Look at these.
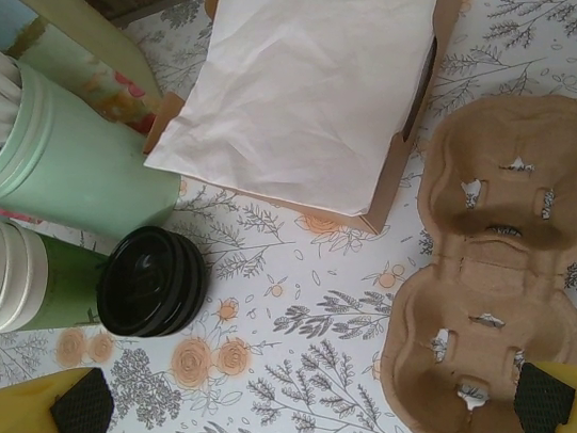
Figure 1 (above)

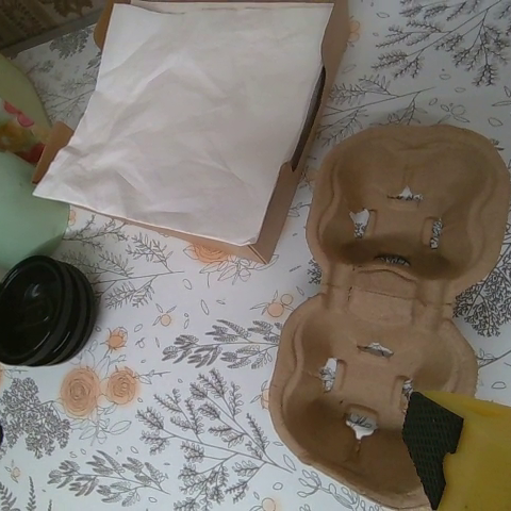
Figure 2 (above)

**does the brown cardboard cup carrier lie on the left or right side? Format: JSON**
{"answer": "right"}

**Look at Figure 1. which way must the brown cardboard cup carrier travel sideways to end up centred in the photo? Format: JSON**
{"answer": "left"}

